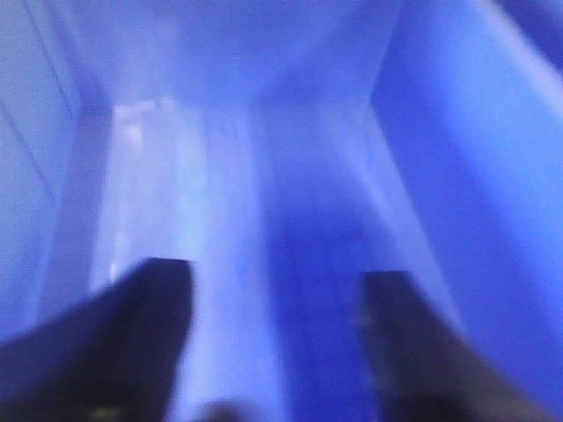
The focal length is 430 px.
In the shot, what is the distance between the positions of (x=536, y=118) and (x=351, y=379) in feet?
0.689

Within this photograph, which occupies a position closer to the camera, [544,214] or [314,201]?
[544,214]

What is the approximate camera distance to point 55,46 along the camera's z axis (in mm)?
381

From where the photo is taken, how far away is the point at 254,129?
1.522 ft

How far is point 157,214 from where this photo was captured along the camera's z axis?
38.5 centimetres

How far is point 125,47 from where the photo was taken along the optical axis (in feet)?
1.300

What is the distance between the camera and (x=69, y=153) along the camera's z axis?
0.396 metres

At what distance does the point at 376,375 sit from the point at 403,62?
370 millimetres

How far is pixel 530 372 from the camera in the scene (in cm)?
26.6

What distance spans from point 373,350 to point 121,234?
0.315 m

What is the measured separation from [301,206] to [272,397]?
0.167m

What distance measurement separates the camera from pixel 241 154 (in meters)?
0.440

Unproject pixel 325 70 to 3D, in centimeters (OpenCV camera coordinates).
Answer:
(5.7, -12.3, 44.2)

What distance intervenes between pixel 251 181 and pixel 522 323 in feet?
0.808

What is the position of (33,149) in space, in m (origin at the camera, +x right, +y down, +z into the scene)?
(-0.175, -0.031, 0.324)

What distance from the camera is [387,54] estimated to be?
0.437 metres

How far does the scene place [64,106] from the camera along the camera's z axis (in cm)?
39.1

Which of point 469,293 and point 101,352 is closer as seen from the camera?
point 101,352

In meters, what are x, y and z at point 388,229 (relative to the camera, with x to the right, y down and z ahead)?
(0.106, 0.034, 0.390)

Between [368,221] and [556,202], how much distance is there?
0.170 meters

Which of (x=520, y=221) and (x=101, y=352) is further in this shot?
(x=520, y=221)

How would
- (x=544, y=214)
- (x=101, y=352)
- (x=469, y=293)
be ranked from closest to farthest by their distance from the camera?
1. (x=101, y=352)
2. (x=544, y=214)
3. (x=469, y=293)

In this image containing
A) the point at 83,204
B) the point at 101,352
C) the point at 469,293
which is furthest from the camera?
the point at 83,204
